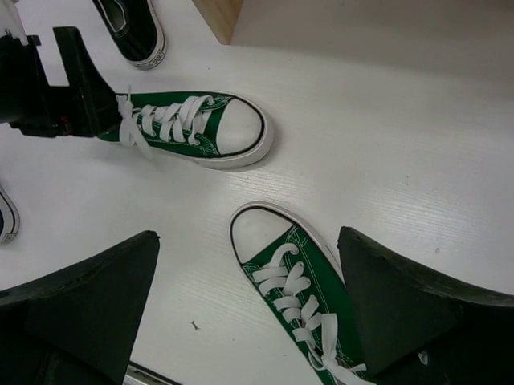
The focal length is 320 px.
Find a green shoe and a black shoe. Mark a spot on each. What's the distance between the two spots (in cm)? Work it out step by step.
Green shoe: at (218, 130), depth ≈ 36.2 cm
Black shoe: at (131, 20), depth ≈ 39.7 cm
Offset across the image ≈ 18.7 cm
Depth offset = 39.7 − 36.2 = 3.5 cm
Total distance = √(offset across the image² + depth offset²) = √(18.7² + 3.5²) = 19.0 cm
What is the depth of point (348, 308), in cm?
31.1
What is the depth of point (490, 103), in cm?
33.3
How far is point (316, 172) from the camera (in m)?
0.373
